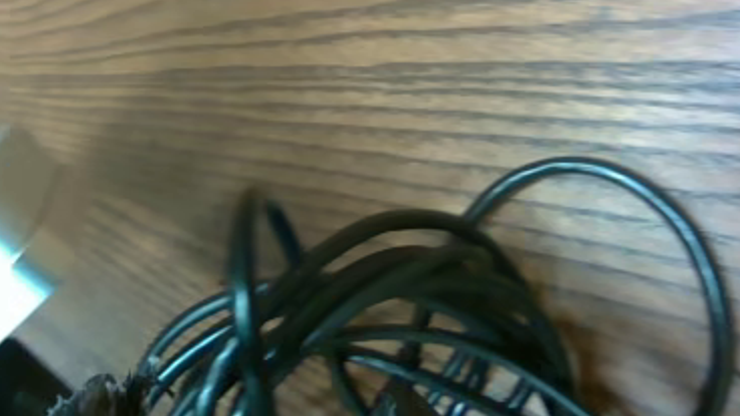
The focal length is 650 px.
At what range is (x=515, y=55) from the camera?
19.2cm

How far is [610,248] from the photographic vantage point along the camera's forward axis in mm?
180

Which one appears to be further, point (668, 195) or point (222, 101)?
point (222, 101)

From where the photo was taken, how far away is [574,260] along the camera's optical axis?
18.4 centimetres

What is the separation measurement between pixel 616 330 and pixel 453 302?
4.8 cm

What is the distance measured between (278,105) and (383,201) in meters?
0.055

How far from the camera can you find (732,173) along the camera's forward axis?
0.167m

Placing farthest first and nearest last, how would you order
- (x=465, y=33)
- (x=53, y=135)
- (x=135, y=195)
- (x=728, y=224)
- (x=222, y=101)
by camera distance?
1. (x=53, y=135)
2. (x=135, y=195)
3. (x=222, y=101)
4. (x=465, y=33)
5. (x=728, y=224)

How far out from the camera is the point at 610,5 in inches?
7.09

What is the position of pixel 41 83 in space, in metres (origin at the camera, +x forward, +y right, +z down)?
(0.311, -0.169, -0.064)

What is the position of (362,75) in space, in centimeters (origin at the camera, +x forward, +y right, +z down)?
(21.7, -0.3, -4.4)

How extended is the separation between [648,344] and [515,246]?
0.039 m

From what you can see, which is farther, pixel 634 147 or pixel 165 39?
pixel 165 39

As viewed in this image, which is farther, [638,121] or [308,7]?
[308,7]

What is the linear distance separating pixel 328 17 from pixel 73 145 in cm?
15.1

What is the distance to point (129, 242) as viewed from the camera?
0.273 metres

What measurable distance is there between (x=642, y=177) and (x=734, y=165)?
1.9 cm

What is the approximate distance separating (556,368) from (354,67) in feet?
0.362

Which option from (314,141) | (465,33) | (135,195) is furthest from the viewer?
(135,195)

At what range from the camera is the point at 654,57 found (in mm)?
175

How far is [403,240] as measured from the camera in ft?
0.676

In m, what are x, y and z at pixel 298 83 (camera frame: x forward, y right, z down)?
(0.230, -0.026, -0.044)

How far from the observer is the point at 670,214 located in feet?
0.565
